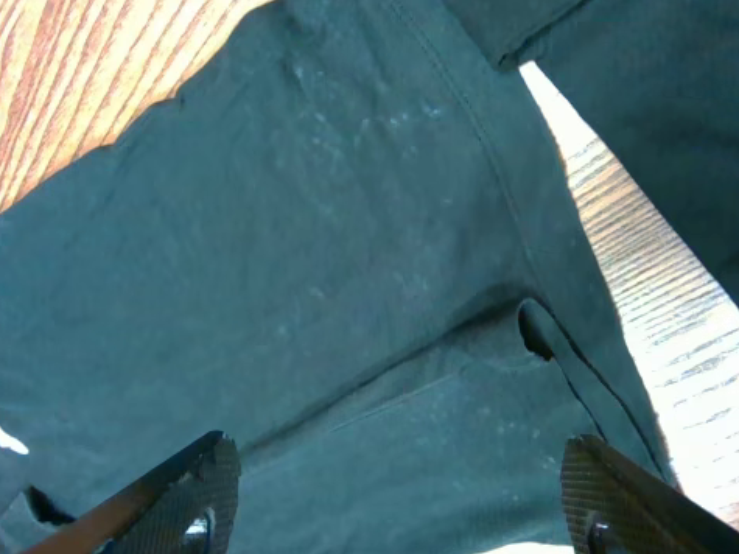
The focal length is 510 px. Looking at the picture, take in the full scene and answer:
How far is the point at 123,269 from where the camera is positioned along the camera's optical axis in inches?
11.25

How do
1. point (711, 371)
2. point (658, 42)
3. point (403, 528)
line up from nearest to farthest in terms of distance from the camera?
1. point (658, 42)
2. point (711, 371)
3. point (403, 528)

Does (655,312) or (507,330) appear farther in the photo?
(507,330)

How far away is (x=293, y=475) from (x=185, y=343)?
0.322ft

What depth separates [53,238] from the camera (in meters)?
0.297

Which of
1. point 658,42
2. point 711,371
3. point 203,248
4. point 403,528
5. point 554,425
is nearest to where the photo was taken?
point 658,42

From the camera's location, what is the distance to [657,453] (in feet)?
0.680

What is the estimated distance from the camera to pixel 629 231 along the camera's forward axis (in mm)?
181

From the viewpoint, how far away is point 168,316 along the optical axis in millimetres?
286

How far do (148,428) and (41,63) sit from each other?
0.216 meters

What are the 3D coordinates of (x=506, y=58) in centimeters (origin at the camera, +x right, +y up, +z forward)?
(4.9, 7.7, 17.5)

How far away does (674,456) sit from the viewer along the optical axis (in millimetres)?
205

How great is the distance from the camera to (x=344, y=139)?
0.210 meters

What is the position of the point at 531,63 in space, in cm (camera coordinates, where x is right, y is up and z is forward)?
(5.7, 7.6, 17.4)

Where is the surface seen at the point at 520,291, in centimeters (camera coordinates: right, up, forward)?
(6.3, -0.6, 20.5)

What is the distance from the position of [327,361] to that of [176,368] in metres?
0.100

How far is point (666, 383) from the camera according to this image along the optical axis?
19.6 cm

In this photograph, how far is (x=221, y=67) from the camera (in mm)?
220

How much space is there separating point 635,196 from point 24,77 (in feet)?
0.962

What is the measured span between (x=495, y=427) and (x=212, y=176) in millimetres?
178

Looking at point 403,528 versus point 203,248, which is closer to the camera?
point 203,248

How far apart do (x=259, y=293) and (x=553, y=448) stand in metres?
0.159

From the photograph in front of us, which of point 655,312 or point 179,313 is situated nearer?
point 655,312
